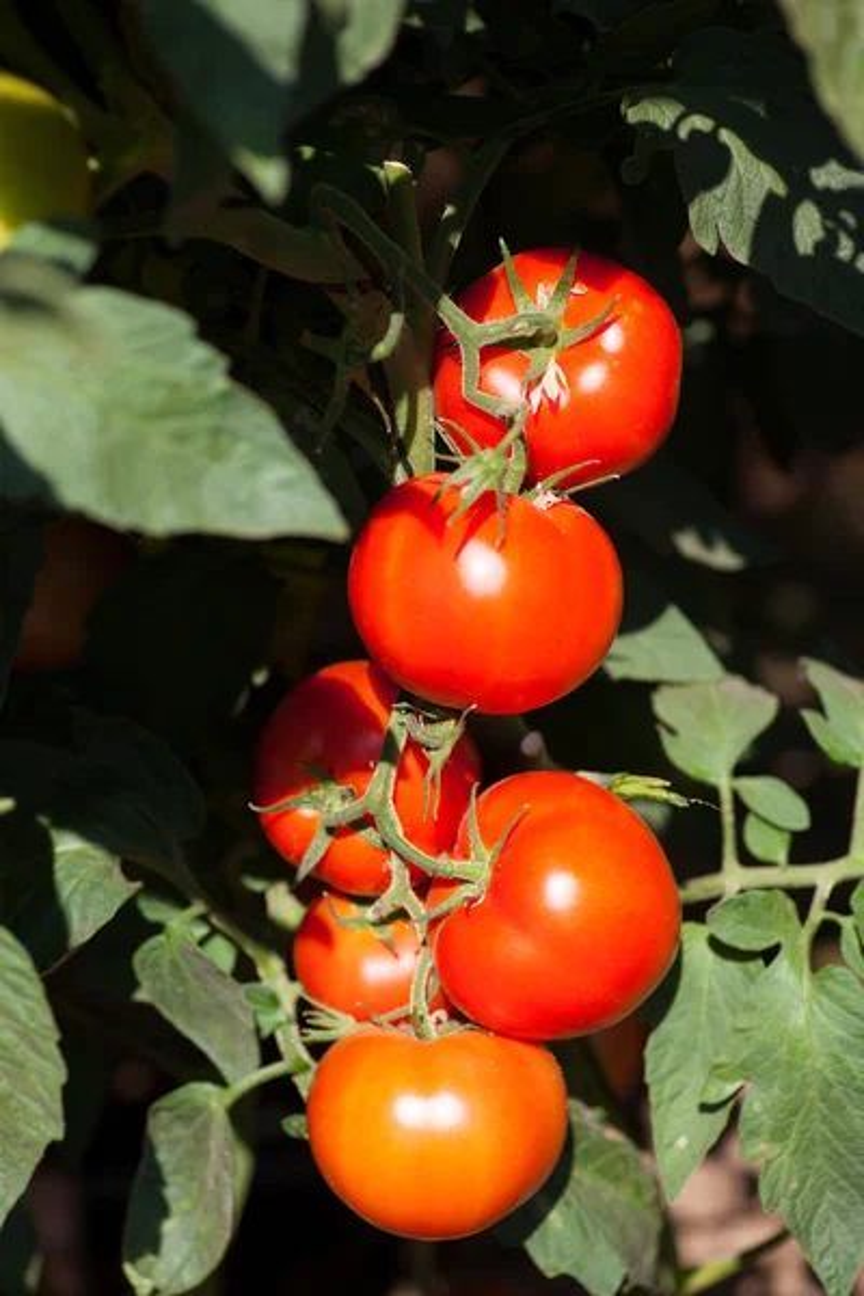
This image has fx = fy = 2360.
Along the optical axis, the green leaf near [692, 1050] lies beyond the red tomato near [484, 597] by nine centimetres.
From the viewpoint of this photo, the tomato cluster is fifty-eight centimetres away.
From the look of it, the green stem near [729, 830] is sixty-seven centimetres from the camera.
The red tomato near [484, 597] and the green leaf near [692, 1050] are sixteen centimetres apart.
Relative to the camera, the spot at pixel [569, 627] sits at a depth of fifty-five centimetres.
In camera coordinates, the spot at pixel [625, 309] has a depth of fifty-seven centimetres.
